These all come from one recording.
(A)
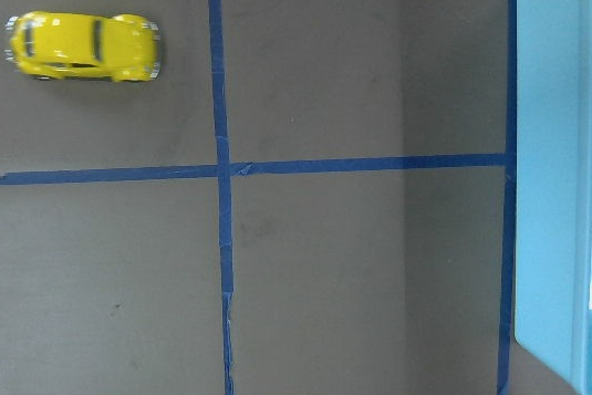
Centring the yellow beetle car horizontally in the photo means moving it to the right.
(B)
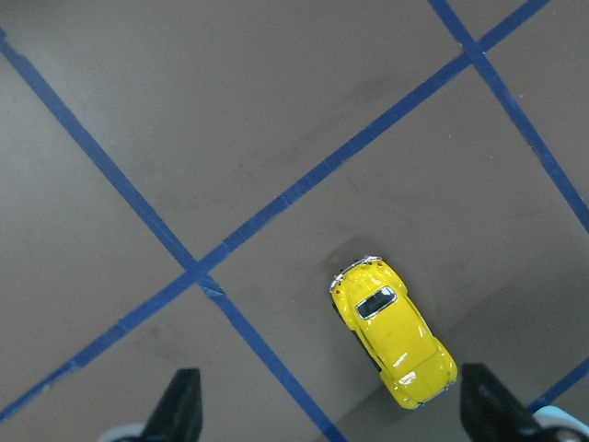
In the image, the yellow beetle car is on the right.
